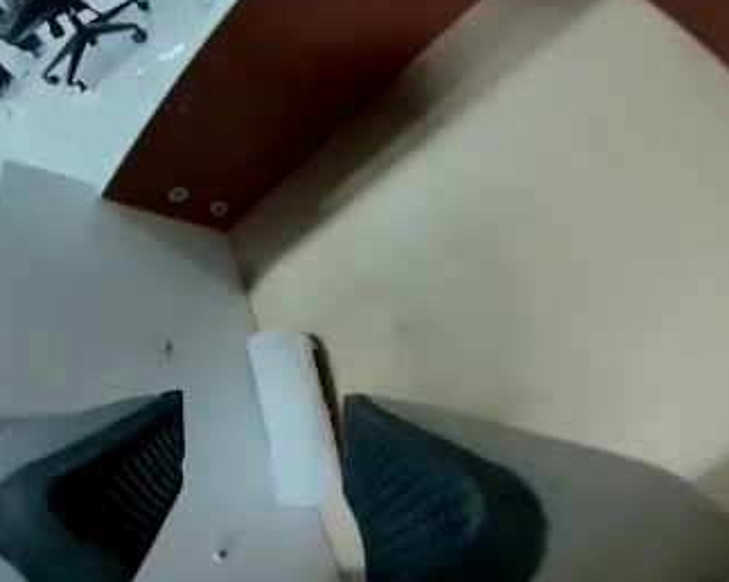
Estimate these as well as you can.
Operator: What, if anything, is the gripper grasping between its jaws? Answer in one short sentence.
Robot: The gripper is not grasping anything, as its jaws are open with a gap beside the white roll between them.
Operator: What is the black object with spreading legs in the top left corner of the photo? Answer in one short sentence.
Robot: It is an office chair with a wheeled base.
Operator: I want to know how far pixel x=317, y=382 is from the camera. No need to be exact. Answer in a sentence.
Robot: That's 19 cm.
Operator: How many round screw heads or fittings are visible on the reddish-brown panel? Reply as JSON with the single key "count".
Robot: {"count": 2}
